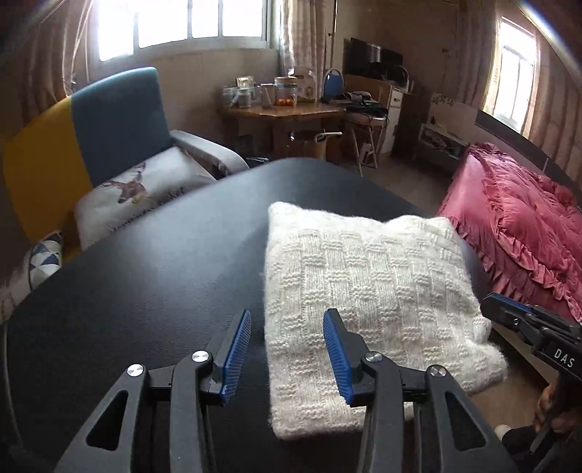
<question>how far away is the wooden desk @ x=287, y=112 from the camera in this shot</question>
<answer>86.9 cm</answer>
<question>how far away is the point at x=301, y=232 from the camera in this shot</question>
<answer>21.7 cm</answer>
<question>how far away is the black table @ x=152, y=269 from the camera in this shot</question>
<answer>28.5 cm</answer>
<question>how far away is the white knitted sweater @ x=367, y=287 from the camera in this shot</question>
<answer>17.2 cm</answer>
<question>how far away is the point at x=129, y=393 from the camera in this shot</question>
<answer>4.9 cm</answer>
